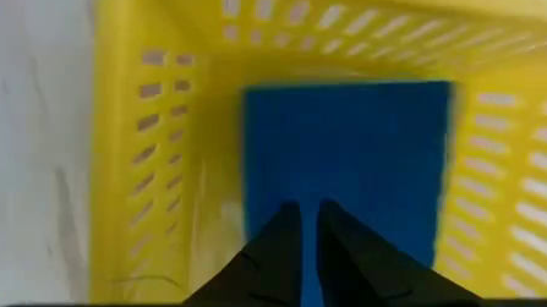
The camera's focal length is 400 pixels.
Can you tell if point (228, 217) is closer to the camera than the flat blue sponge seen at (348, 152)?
no
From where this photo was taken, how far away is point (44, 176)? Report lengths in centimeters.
13.7 centimeters
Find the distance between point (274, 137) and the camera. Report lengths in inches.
4.4 inches
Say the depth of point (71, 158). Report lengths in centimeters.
13.6 centimeters
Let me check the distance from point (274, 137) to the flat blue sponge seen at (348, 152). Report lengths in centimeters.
2.1 centimeters
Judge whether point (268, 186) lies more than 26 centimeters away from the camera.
no
